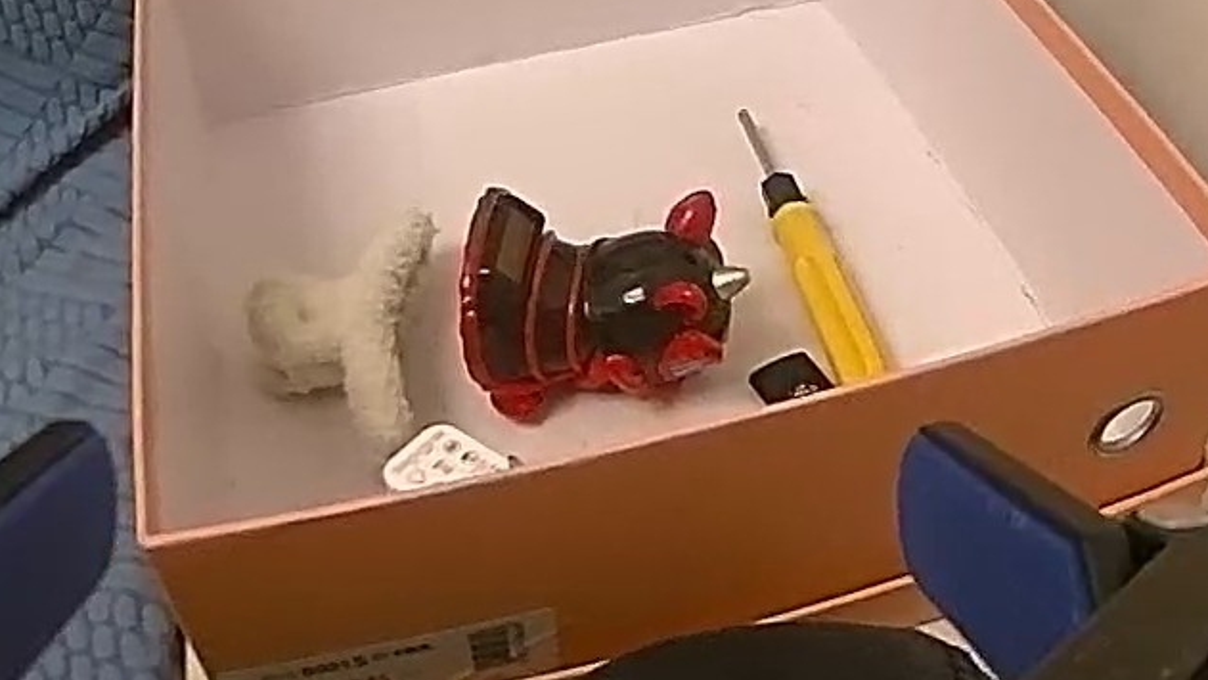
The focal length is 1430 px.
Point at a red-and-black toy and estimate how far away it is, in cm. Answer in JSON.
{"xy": [630, 313], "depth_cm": 42.9}
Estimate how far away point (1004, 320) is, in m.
0.45
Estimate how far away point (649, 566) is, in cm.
32.6
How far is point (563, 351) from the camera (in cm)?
43.7
